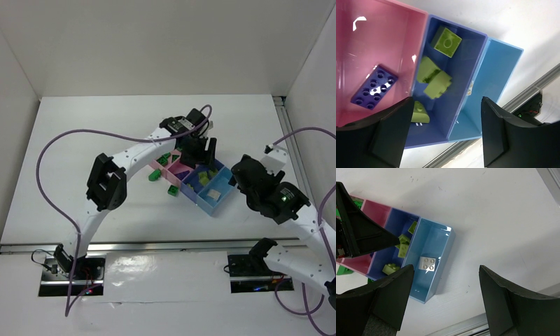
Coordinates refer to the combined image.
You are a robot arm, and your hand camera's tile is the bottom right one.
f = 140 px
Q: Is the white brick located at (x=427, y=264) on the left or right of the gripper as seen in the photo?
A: left
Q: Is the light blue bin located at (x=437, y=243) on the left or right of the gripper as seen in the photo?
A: left
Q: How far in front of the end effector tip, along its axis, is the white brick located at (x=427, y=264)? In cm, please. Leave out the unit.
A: 10.9
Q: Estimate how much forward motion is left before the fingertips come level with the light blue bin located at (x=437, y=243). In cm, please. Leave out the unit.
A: 16.0
